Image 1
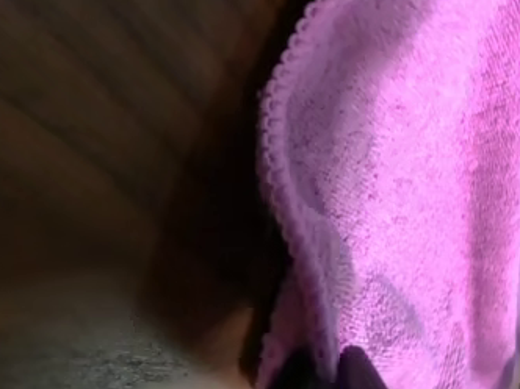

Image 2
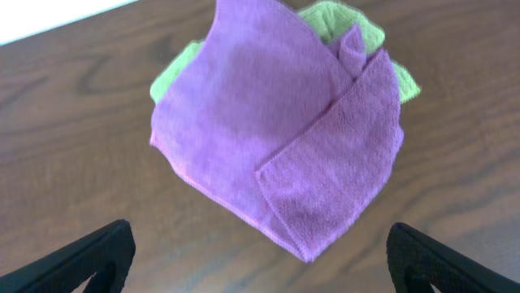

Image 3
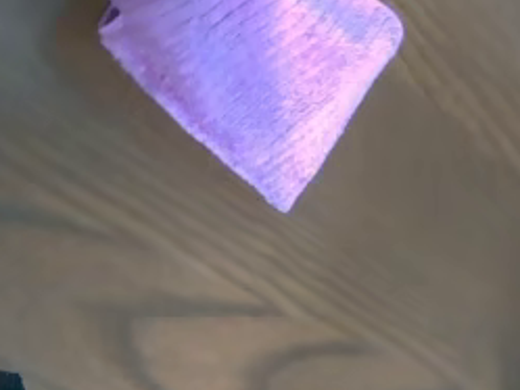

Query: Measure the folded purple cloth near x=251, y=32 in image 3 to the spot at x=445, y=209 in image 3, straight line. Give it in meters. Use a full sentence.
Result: The folded purple cloth near x=251, y=32 in image 3 and the spot at x=445, y=209 in image 3 sit about 0.237m from each other.
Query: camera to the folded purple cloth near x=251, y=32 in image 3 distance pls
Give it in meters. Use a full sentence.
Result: The folded purple cloth near x=251, y=32 in image 3 lies at roughly 0.332m from the camera.
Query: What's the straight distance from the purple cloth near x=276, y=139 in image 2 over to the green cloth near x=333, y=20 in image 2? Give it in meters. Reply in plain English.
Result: Straight-line distance, the purple cloth near x=276, y=139 in image 2 to the green cloth near x=333, y=20 in image 2: 0.125m.
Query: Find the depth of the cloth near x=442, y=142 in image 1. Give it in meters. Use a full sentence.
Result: Looking through the camera, the cloth near x=442, y=142 in image 1 is about 0.147m away.
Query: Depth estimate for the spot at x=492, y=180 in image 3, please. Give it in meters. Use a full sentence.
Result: The distance from the camera to the spot at x=492, y=180 in image 3 is 0.531m.
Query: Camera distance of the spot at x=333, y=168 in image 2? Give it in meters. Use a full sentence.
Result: Along the camera's viewing axis, the spot at x=333, y=168 in image 2 is 0.233m out.
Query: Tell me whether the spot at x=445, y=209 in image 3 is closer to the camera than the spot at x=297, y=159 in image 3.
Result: no
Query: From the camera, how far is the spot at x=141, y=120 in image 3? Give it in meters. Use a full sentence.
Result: Seen from the camera, the spot at x=141, y=120 in image 3 lies at a depth of 0.351m.
